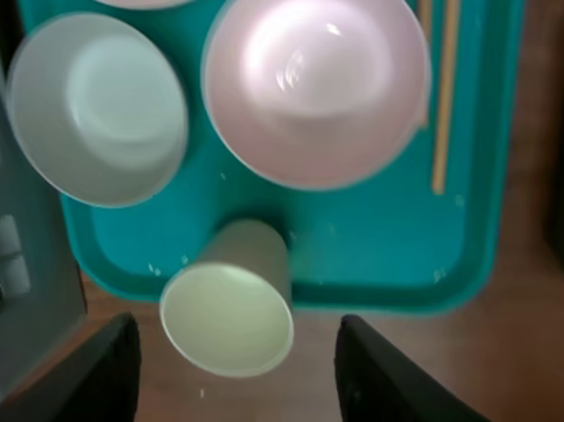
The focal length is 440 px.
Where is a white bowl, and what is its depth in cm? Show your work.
Location: (96, 98)
Edge pixels: (38, 170), (158, 50)
Span in the image = sqrt((158 - 38)^2 + (170 - 50)^2) = 170 px
Real span ≈ 11.2 cm
Distance = focal length * real span / span in the image = 440 * 11.2 / 170 = 29.0 cm
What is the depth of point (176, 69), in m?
0.28
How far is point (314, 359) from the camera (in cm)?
35.2
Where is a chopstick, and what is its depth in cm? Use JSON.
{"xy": [451, 42], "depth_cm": 25.4}
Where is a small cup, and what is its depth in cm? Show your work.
Location: (226, 298)
Edge pixels: (196, 260), (288, 352)
Span in the image = sqrt((288 - 196)^2 + (352 - 260)^2) = 130 px
Real span ≈ 7.0 cm
Distance = focal length * real span / span in the image = 440 * 7.0 / 130 = 23.7 cm
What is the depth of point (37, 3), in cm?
29.5
